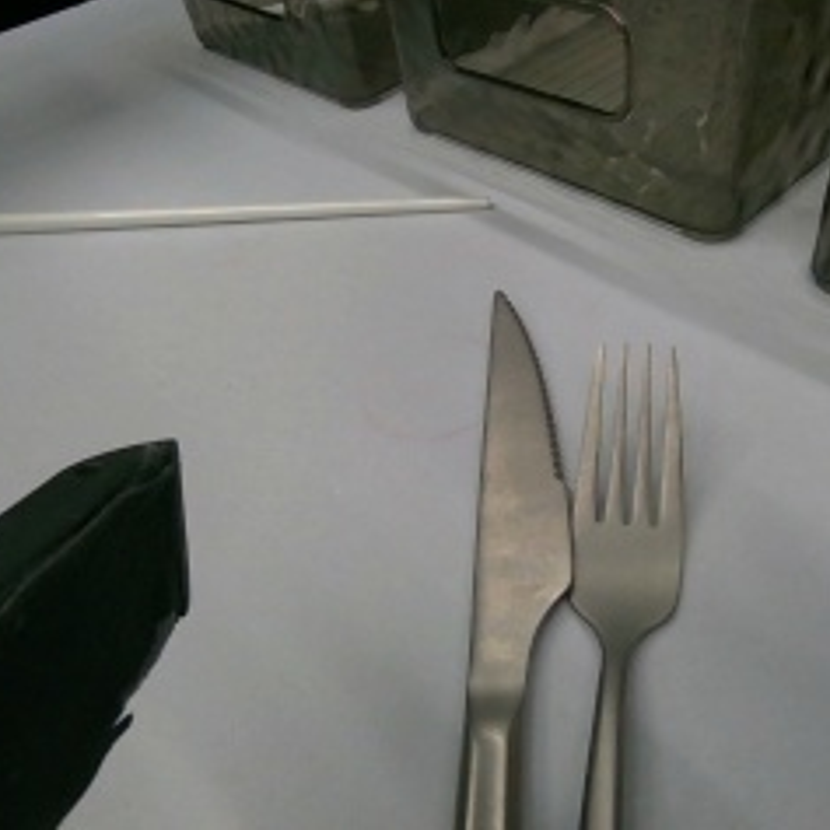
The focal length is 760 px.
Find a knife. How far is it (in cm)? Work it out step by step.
Location: (523, 541)
Endpoints: (478, 560), (568, 566)
Apparent size = sqrt((568 - 478)^2 + (566 - 560)^2) = 90 px
Real size: about 1.9 cm
Distance = focal length * real size / apparent size = 760 * 1.9 / 90 = 16.0 cm
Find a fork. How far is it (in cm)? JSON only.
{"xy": [628, 541], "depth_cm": 16.2}
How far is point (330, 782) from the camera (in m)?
0.138
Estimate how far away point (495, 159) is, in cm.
27.7
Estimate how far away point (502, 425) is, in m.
0.188
